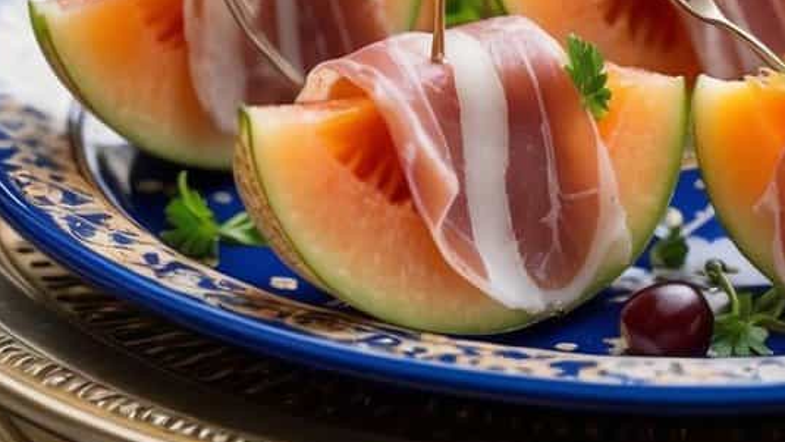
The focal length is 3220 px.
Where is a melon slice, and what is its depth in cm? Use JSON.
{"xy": [379, 218], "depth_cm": 72.2}
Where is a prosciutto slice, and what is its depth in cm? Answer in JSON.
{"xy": [496, 159], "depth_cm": 73.4}
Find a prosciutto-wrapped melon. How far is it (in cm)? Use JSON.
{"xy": [462, 176], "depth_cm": 73.1}
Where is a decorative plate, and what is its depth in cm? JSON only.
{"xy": [580, 353], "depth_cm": 71.0}
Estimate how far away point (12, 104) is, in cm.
80.2
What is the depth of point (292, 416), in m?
0.675
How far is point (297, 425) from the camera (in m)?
0.670
